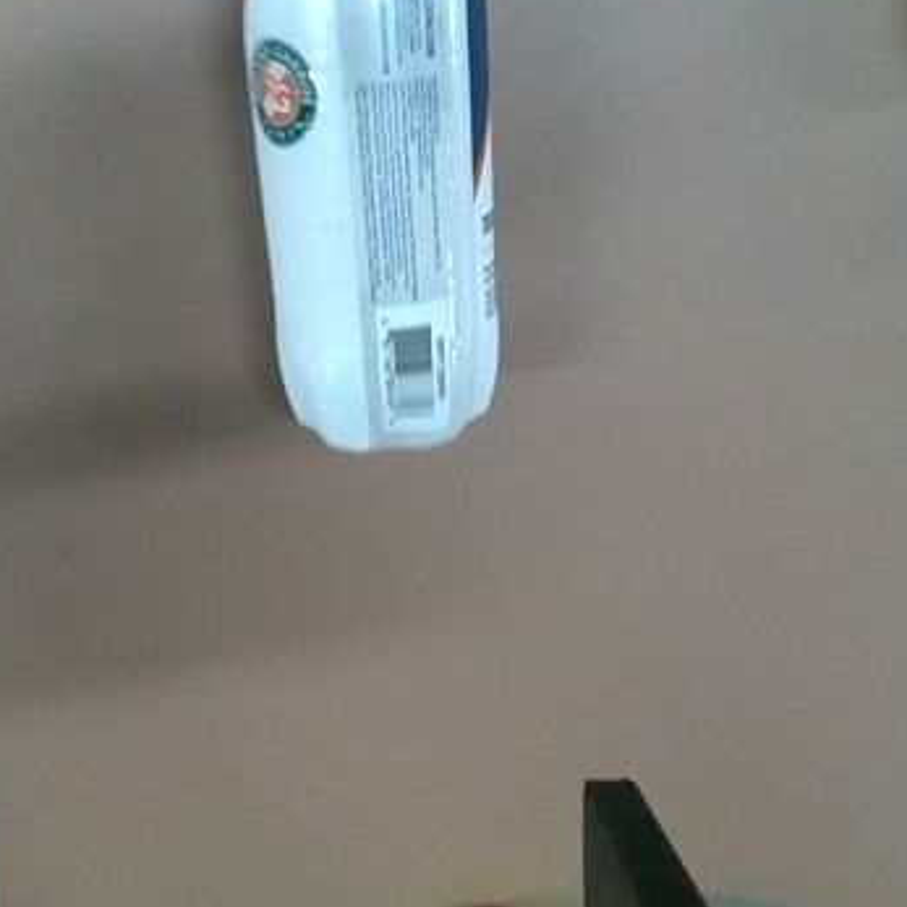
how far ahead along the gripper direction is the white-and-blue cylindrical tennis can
14.2 centimetres.
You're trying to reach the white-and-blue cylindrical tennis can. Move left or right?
Right.
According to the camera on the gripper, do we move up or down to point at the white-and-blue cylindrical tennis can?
Up.
